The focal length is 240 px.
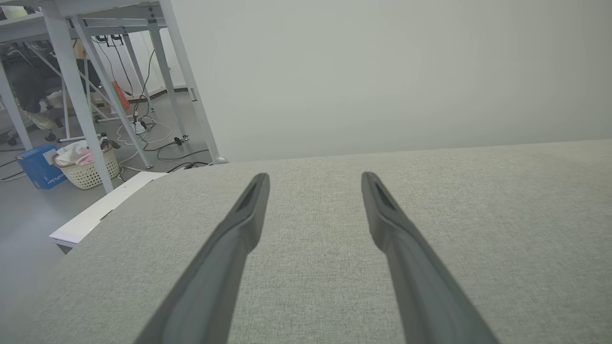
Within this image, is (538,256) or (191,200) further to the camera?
(191,200)

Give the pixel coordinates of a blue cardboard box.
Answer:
(36,167)

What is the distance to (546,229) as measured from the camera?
0.230 m

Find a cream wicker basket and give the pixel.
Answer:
(91, 174)

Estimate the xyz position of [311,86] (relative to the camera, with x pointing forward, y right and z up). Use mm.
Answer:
(575, 13, 189)

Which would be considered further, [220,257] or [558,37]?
[558,37]

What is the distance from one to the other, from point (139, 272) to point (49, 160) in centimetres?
147.1

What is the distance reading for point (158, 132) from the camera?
1.725 m

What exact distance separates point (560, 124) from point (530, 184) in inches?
17.73

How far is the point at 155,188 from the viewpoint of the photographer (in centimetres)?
40.8

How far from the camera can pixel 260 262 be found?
0.781 feet

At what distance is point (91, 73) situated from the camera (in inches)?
71.94

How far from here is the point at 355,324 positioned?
181 millimetres

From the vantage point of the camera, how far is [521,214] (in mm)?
250

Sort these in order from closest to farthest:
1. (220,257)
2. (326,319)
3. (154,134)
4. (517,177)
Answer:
(220,257) < (326,319) < (517,177) < (154,134)

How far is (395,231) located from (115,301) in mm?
285

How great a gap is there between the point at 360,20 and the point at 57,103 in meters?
2.465

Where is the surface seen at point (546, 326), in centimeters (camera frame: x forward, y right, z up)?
(15.9, 17.7, -12.1)

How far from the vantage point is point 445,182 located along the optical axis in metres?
0.314
